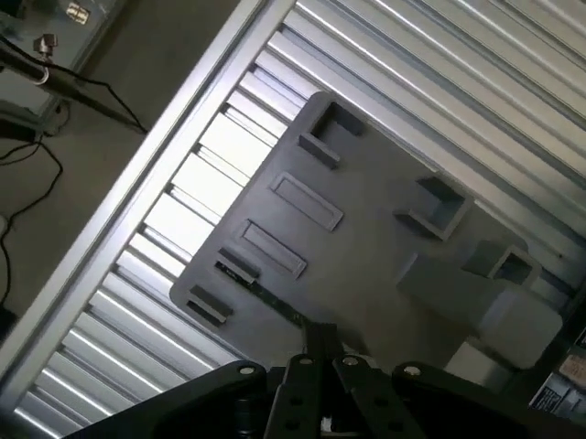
point [520, 208] depth estimate (cm): 29.5
point [159, 321] range from camera (cm): 29.6
farther object (point [14, 182] | point [223, 87]): point [14, 182]
